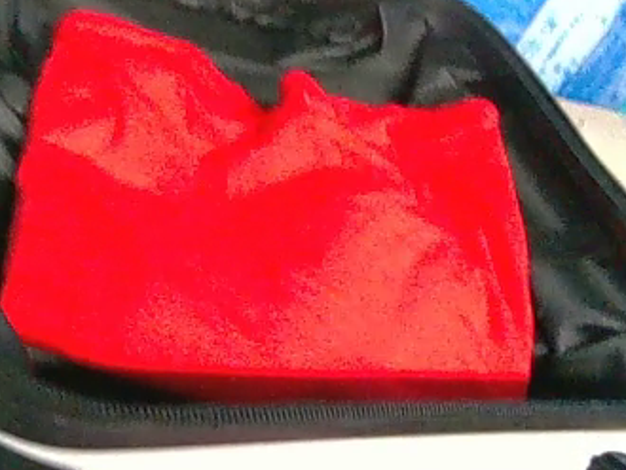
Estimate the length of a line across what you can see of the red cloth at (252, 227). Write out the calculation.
Real size ≈ 25.5 cm
Opposite edges: (17, 175), (530, 289)
Apparent size = √((530 - 17)² + (289 - 175)²) = 526 px
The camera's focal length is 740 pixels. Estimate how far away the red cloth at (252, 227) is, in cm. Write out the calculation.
Depth = focal length · real size / apparent size = 740 · 25.5 / 526 = 35.9 cm
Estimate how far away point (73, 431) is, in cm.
16.9
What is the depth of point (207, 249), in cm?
31.3
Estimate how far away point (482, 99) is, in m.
0.468
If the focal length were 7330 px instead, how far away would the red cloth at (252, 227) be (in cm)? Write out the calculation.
Depth = focal length · real size / apparent size = 7330 · 25.5 / 526 = 355.4 cm
